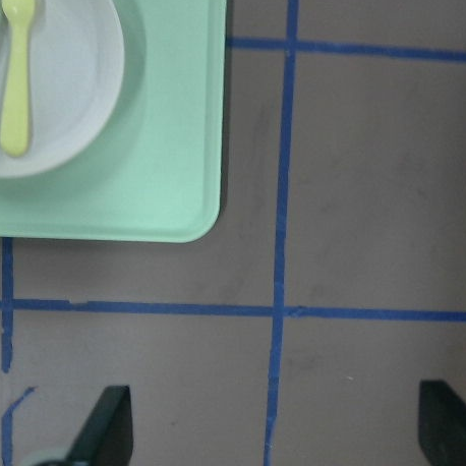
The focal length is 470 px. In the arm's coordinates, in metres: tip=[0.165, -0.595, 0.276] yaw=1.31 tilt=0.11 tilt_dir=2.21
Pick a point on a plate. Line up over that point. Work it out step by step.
Plate: at (77, 41)
Where the gripper would land: (233, 282)
Offset right in the image: about -0.129 m
Offset up in the image: about 0.211 m
Image right, in the arm's axes = (cos(yaw), sin(yaw)) = (cos(1.31), sin(1.31)) = (0.258, 0.966)
Image up, in the arm's axes = (-sin(yaw), cos(yaw)) = (-0.966, 0.258)
Move = offset right * image right + offset up * image up = -0.129 * (0.258, 0.966) + 0.211 * (-0.966, 0.258) = (-0.237, -0.070) m
Goal = tip + move = (0.165, -0.595) + (-0.237, -0.070) = (-0.072, -0.665) m
Length of the move = sqrt((-0.237)^2 + (-0.070)^2) = 0.247 m
Already lined up (within 0.02 m)? 0.247 >= 0.02, so no
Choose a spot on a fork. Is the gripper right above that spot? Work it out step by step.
Fork: at (23, 15)
Where the gripper would land: (233, 282)
Offset right in the image: about -0.170 m
Offset up in the image: about 0.229 m
Image right, in the arm's axes = (cos(yaw), sin(yaw)) = (cos(1.31), sin(1.31)) = (0.258, 0.966)
Image up, in the arm's axes = (-sin(yaw), cos(yaw)) = (-0.966, 0.258)
Move = offset right * image right + offset up * image up = -0.170 * (0.258, 0.966) + 0.229 * (-0.966, 0.258) = (-0.265, -0.105) m
Goal = tip + move = (0.165, -0.595) + (-0.265, -0.105) = (-0.100, -0.700) m
Length of the move = sqrt((-0.265)^2 + (-0.105)^2) = 0.285 m
Lined up (within 0.02 m)? 0.285 >= 0.02, so no
